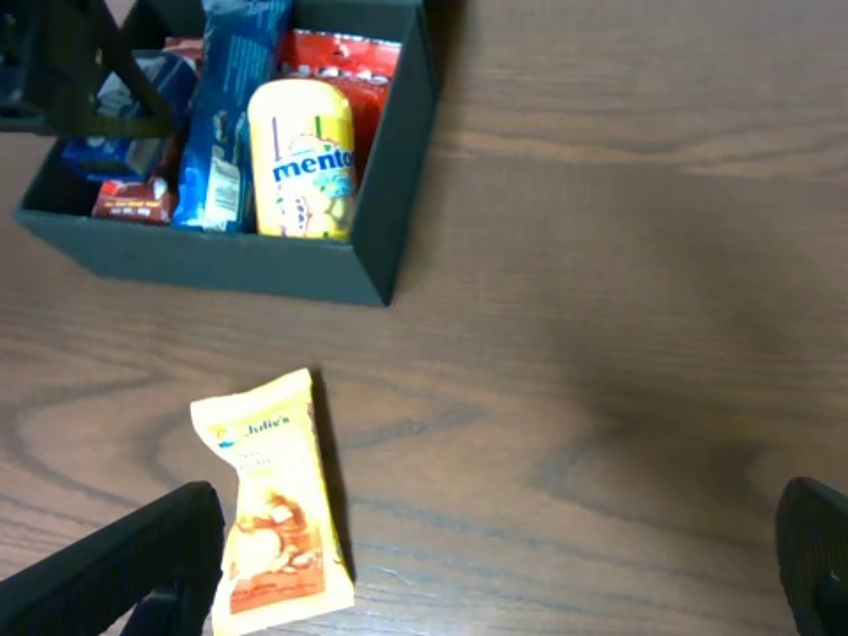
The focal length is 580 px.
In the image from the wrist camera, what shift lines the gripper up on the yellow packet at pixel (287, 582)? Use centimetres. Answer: 10.1 to the left, 16.4 down
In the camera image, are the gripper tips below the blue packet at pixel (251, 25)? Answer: yes
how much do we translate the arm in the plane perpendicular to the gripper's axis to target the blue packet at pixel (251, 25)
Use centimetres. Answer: 14.8 to the left, 8.8 up
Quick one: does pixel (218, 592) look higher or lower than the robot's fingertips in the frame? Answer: lower
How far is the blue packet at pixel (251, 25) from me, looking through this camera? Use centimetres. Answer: 34.5
